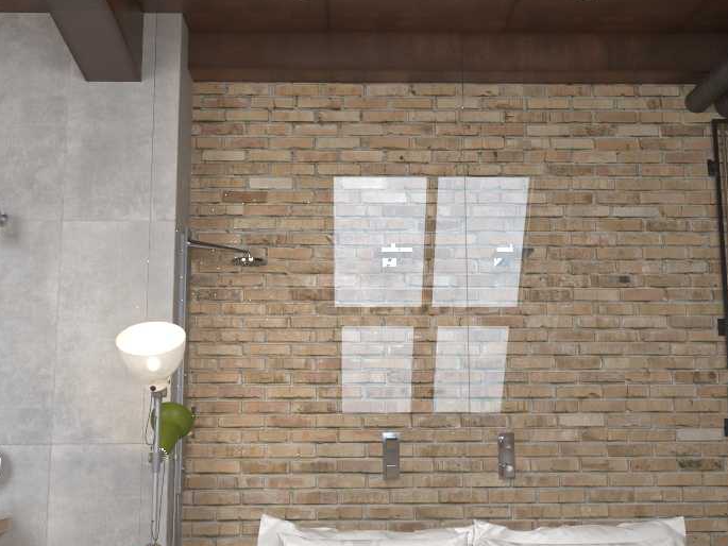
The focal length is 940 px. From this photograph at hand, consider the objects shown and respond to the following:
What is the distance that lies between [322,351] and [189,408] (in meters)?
0.62

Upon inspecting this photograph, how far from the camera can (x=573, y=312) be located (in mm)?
4167

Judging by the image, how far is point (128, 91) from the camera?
4.96 metres

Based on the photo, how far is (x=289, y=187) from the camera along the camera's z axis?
13.9 feet

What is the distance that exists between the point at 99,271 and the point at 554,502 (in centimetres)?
250

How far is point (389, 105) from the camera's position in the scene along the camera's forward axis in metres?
4.31

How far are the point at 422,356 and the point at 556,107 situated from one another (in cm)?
130

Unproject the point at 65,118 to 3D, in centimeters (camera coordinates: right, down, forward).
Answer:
(-156, -81, 493)

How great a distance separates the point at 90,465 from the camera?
4.63 metres

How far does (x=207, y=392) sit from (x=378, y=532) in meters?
0.96

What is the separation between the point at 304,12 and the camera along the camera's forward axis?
4.38 meters

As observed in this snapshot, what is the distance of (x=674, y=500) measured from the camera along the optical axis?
13.2 feet

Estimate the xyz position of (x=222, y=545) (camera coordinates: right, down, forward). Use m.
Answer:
(-0.60, 1.15, 3.97)

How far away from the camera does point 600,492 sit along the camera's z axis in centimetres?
403

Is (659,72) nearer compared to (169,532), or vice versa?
(169,532)

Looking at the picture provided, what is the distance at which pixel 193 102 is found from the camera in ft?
14.1

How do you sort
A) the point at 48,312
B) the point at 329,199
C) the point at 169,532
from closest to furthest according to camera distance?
the point at 169,532 → the point at 329,199 → the point at 48,312

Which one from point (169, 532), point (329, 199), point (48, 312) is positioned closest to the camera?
point (169, 532)

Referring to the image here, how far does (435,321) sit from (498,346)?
0.30 metres

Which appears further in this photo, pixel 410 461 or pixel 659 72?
pixel 659 72

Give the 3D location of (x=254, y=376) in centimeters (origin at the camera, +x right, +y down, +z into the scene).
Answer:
(-48, 45, 409)

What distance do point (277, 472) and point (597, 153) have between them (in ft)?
6.63

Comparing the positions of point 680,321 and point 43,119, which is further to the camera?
point 43,119
